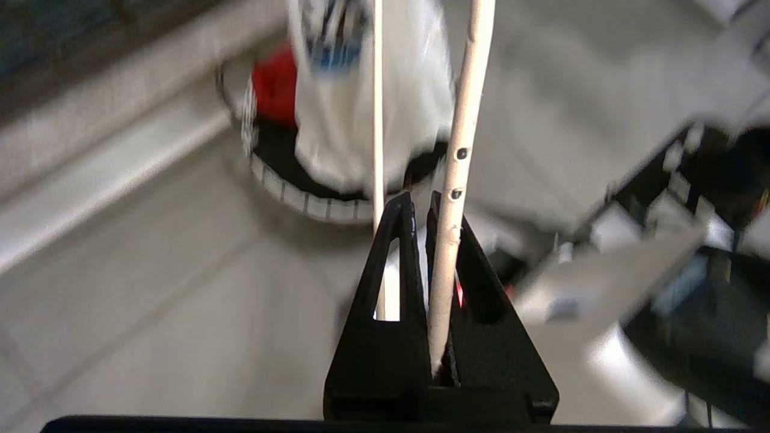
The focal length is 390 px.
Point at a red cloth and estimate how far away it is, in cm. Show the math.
Pixel: (274, 74)
Endpoints: (273, 120), (274, 54)
Size in pixels = √((274 − 273)² + (120 − 54)²) = 66 px
Actual size ≈ 11.8 cm
Depth = focal length × actual size ÷ size in pixels = 390 × 11.8 ÷ 66 = 69.7 cm
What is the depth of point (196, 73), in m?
0.737
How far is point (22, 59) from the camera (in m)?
0.636
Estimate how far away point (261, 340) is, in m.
0.883
